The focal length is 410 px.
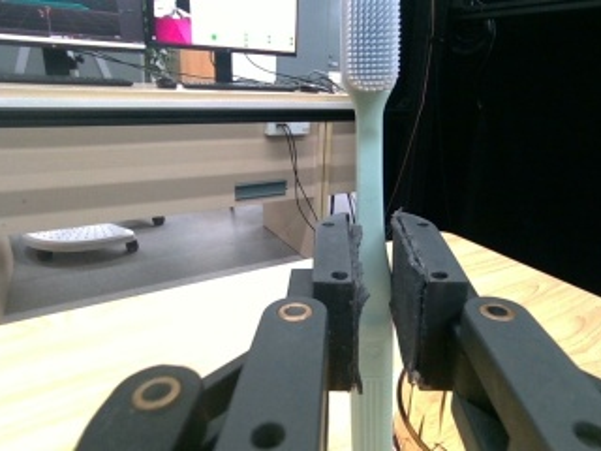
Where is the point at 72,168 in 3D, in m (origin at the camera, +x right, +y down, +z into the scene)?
(-0.696, -0.176, 1.300)

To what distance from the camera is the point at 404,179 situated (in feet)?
4.94

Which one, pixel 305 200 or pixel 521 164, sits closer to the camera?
pixel 521 164

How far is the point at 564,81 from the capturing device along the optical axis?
3.452 ft

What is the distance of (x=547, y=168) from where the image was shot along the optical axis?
113.8cm

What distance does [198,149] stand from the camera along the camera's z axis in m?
1.44

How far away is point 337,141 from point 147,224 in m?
1.20

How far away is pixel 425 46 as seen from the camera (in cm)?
131.5

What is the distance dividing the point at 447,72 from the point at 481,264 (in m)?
1.14

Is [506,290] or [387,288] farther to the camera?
[506,290]

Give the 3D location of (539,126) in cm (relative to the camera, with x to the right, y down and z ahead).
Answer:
(70.2, -28.9, 114.0)

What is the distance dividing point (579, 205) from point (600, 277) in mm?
200

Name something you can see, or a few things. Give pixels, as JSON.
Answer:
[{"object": "pale green toothbrush", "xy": [370, 188]}]

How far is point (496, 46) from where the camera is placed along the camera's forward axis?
1230mm

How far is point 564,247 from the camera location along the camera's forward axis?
1119 millimetres

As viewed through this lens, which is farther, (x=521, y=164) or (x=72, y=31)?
(x=72, y=31)

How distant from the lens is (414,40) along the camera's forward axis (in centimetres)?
133.0

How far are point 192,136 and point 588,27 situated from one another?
3.926 ft
